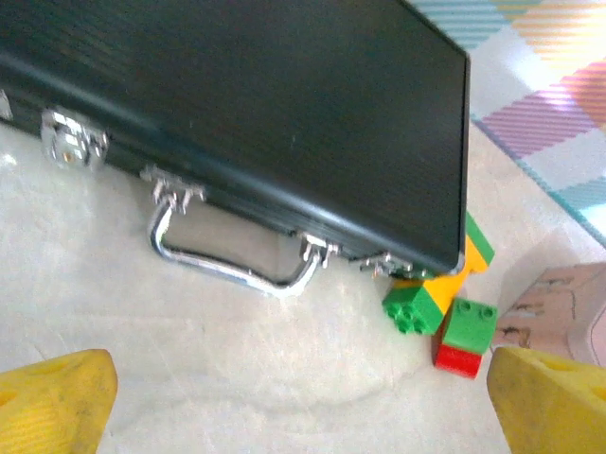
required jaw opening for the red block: 2 cm
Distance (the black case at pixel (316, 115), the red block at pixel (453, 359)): 22 cm
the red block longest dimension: 3 cm
